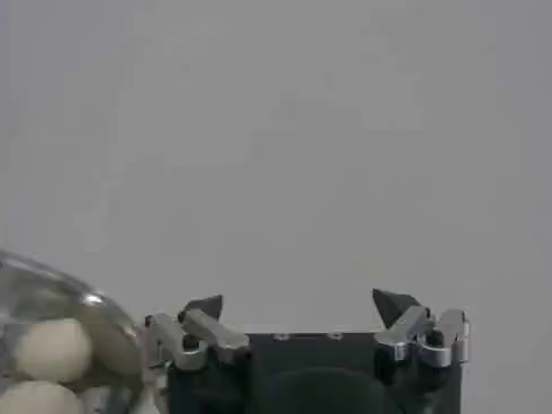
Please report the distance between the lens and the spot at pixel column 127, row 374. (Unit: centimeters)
41.1 cm.
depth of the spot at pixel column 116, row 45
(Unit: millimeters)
714 mm.
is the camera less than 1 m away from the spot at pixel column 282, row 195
Yes.
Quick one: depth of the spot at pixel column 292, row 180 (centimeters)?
53.7 cm.
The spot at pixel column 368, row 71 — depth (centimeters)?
53.6 cm.
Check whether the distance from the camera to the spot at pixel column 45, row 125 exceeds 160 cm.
No.
